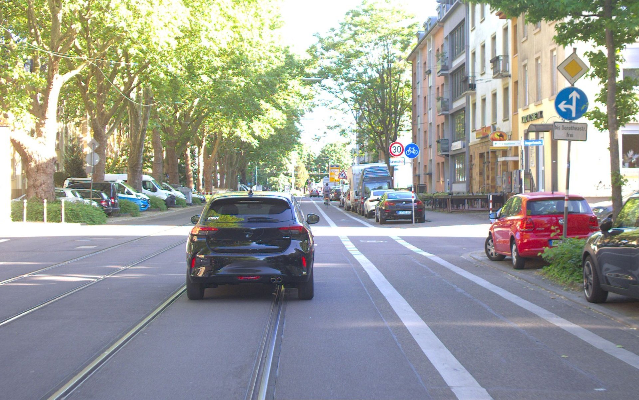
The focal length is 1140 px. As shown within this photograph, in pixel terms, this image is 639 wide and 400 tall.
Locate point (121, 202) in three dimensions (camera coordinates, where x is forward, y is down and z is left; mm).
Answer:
(58437, 322, 10030)

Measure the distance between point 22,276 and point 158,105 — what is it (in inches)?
2091

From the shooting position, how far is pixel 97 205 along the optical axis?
5017cm

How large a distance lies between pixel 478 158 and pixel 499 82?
28.0ft

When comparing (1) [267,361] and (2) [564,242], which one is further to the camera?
(2) [564,242]

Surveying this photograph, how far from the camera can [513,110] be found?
2371 inches

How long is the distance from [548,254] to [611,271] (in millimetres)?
6066

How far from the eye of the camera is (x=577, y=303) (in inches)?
640

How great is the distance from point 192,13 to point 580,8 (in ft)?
98.8

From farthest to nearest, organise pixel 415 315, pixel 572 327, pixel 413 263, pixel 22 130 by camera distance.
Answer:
pixel 22 130 → pixel 413 263 → pixel 415 315 → pixel 572 327

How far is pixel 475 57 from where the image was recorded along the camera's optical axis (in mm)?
74429

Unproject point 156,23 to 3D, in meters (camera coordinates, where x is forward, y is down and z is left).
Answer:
(45.57, -6.84, 6.41)

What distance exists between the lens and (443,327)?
1283 cm

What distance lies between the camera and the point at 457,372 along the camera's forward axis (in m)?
9.67

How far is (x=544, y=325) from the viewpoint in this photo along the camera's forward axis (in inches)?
523

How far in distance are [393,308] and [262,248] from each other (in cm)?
189

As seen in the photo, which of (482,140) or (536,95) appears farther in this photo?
(482,140)

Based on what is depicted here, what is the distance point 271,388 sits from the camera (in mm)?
8631

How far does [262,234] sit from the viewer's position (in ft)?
46.5

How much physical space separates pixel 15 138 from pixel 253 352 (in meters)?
36.6

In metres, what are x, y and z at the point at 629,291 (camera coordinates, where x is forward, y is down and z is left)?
(14.52, 1.21, -3.97)

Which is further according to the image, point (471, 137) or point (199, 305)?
point (471, 137)

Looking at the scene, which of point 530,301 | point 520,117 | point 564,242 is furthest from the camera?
point 520,117
